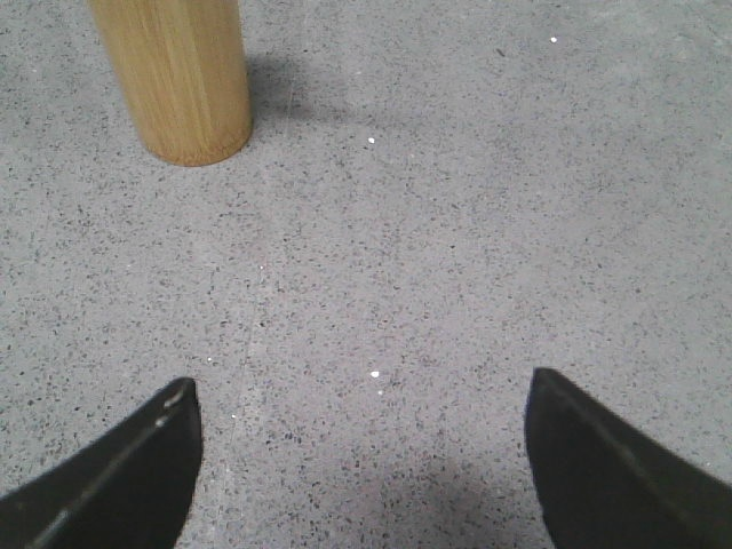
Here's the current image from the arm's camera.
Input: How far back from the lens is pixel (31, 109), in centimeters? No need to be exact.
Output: approx. 40 centimeters
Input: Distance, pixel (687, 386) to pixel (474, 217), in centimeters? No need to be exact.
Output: approx. 16 centimeters
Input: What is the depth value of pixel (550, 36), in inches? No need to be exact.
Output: approx. 19 inches
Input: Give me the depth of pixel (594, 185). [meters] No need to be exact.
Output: approx. 0.40 meters
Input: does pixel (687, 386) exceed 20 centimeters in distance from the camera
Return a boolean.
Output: true
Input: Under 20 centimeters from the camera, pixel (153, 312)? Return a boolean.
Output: false
